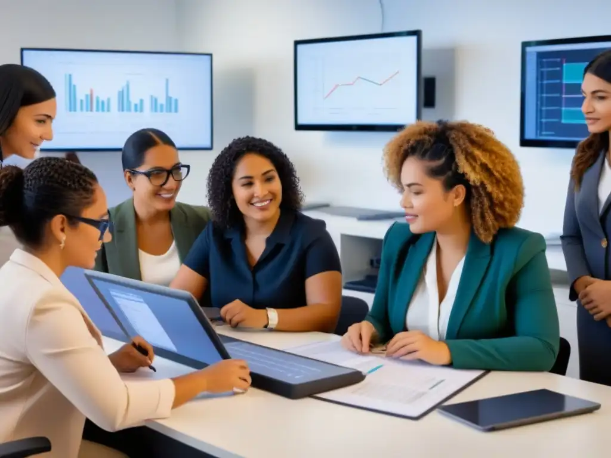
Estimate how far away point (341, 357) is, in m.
1.987
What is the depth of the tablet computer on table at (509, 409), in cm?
158.4
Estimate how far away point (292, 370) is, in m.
1.785
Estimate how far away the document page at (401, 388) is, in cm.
173.0
